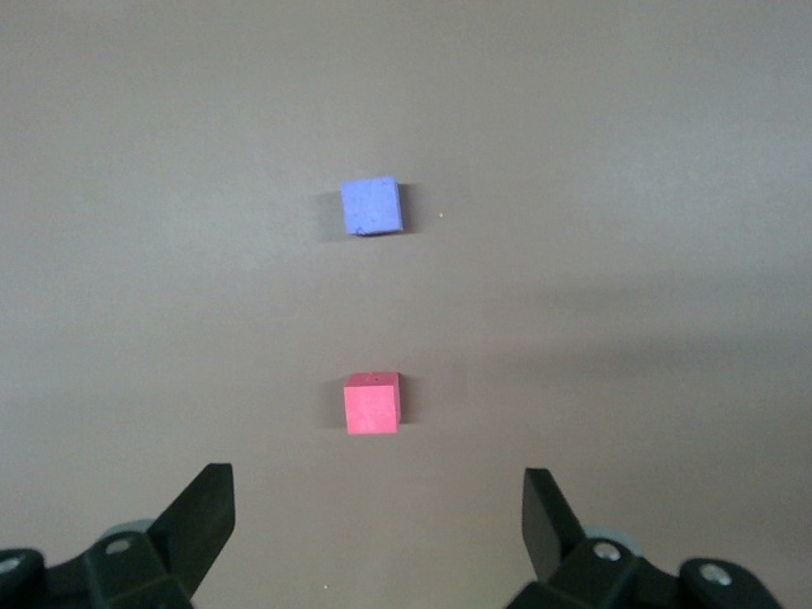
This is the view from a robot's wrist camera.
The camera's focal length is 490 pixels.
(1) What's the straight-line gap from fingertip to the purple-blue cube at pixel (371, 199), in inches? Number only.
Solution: 17.1
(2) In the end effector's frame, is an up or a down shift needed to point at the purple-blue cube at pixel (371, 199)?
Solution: up
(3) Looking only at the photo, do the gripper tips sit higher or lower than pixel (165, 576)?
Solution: higher
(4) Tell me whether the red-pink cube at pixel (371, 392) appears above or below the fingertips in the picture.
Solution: above
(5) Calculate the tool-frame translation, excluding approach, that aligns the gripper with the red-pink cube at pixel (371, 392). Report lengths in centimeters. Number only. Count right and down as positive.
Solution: [-3.7, 7.3]
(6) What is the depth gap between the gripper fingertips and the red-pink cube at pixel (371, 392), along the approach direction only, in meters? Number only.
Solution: 0.418
